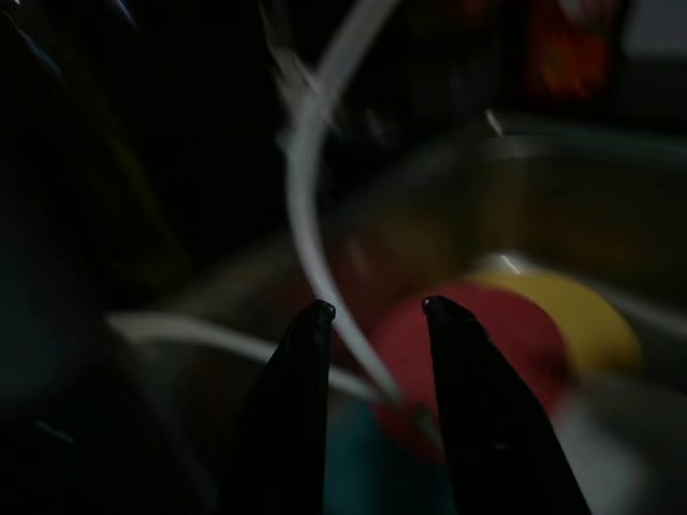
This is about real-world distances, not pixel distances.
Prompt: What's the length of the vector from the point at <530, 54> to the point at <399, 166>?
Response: About 25.0 cm.

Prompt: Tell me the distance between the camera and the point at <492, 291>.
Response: About 48.6 cm.

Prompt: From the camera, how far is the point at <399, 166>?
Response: About 46.8 cm.

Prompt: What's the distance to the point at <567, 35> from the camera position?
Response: About 50.8 cm.

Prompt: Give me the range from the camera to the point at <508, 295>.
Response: About 47.6 cm.

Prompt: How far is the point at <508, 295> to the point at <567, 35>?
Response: About 31.7 cm.

